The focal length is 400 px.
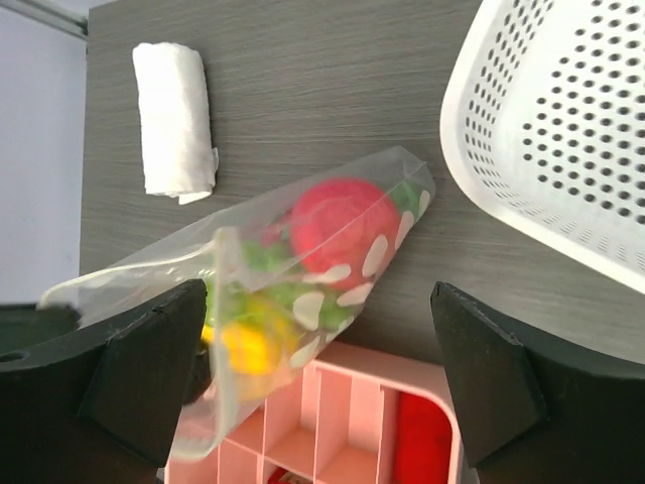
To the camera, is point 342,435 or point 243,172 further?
point 243,172

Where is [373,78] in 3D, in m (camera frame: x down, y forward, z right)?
(-0.160, 0.385, 0.048)

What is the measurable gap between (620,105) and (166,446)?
1.145 feet

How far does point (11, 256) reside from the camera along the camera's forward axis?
64.5 cm

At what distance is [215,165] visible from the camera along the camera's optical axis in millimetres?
488

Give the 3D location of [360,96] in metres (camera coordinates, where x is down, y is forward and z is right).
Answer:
(-0.144, 0.392, 0.036)

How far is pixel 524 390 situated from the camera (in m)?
0.08

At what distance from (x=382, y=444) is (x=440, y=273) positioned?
15.3cm

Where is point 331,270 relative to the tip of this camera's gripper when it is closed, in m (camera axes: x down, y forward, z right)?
(0.000, 0.094, 0.007)

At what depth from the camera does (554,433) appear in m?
0.07

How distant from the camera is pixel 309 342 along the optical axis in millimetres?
249

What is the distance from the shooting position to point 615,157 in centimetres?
28.5

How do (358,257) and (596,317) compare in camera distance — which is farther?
(596,317)

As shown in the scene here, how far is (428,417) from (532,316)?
0.12m

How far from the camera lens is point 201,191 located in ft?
1.55

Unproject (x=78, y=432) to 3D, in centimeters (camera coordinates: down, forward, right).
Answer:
(3.5, 7.3, -4.6)

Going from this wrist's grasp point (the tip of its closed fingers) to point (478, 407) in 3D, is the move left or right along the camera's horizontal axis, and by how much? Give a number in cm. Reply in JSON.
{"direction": "right", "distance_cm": 4.3}

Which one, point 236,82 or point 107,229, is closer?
point 236,82

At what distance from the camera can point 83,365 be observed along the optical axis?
0.07 m

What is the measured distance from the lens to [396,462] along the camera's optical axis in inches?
13.03

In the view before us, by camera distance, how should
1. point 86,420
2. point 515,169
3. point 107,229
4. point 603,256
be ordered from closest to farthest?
point 86,420 → point 603,256 → point 515,169 → point 107,229

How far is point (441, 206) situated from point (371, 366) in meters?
0.15

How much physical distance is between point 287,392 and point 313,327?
193 millimetres

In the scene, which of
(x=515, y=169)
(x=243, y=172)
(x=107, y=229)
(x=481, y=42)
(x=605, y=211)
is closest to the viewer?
(x=481, y=42)

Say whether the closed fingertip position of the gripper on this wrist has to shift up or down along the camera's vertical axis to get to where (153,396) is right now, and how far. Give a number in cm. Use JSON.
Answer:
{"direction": "down", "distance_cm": 2.3}

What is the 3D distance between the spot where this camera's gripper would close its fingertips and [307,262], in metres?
0.08

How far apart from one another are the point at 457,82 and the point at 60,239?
0.72 metres
